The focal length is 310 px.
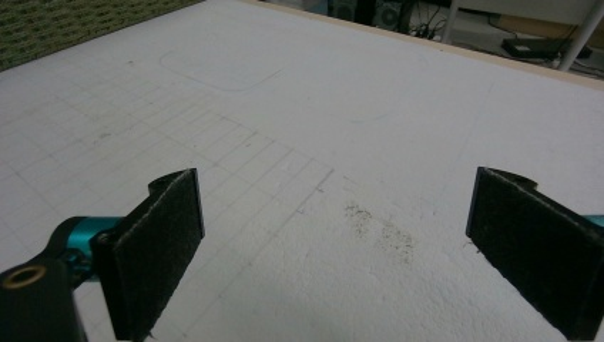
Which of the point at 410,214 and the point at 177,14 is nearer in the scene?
the point at 410,214

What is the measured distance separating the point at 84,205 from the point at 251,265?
12.7cm

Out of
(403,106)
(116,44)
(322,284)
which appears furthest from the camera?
(116,44)

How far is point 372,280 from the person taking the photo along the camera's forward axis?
6.78 inches

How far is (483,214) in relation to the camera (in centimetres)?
9.1

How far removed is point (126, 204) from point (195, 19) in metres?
0.366

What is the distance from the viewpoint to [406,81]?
328 mm

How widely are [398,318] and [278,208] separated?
9.6 cm

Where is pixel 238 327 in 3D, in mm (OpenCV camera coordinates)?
(-32, 78, 154)

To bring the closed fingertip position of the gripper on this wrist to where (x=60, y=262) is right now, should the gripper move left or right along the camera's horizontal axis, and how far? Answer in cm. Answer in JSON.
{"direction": "left", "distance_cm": 5.7}

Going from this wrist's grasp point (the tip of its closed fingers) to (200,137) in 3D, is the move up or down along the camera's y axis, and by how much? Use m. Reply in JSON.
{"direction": "up", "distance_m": 0.035}

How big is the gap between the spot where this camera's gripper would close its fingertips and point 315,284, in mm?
81

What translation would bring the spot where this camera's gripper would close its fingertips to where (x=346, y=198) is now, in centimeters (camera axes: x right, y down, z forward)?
(2.2, 1.3, 10.2)

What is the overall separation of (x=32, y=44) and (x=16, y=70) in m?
0.037

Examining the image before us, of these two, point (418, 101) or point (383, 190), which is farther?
point (418, 101)

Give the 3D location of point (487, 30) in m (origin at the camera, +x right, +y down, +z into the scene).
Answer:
(1.285, -0.966, 2.120)

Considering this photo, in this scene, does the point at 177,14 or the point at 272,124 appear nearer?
the point at 272,124

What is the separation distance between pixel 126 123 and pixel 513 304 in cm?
31.5

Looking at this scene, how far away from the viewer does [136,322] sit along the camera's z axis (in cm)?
6.4

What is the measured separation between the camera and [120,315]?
61 mm

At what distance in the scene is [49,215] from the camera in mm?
204

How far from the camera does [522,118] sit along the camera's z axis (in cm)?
28.1

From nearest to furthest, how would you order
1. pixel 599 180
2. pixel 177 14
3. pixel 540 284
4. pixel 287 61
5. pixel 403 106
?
pixel 540 284
pixel 599 180
pixel 403 106
pixel 287 61
pixel 177 14

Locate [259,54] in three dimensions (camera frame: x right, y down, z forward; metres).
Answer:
(-0.051, -0.141, 0.377)

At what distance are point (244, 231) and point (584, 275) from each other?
164mm

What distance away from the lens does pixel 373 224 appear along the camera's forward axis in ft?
0.654

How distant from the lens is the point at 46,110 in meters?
0.294
